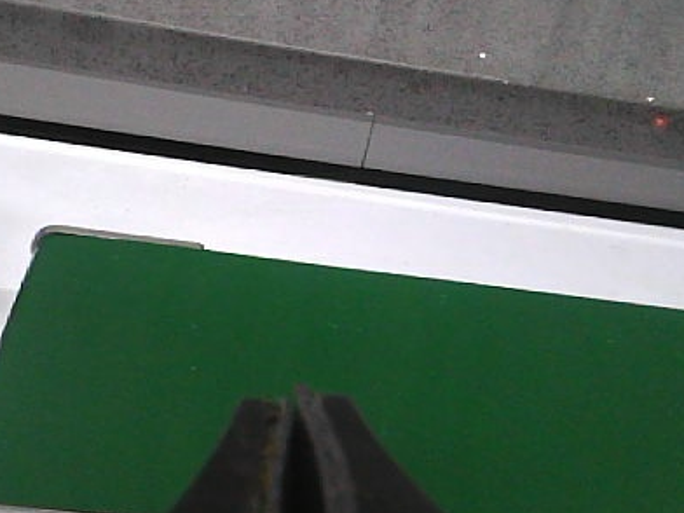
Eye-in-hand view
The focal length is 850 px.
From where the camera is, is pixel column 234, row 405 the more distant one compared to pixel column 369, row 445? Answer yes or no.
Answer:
yes
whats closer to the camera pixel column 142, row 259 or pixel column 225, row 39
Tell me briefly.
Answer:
Pixel column 142, row 259, I think.
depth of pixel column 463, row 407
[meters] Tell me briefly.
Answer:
Approximately 0.366 metres.
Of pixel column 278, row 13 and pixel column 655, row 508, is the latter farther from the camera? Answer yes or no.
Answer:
no
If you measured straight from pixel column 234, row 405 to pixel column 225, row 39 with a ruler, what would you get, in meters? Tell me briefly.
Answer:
Looks like 0.276 metres.
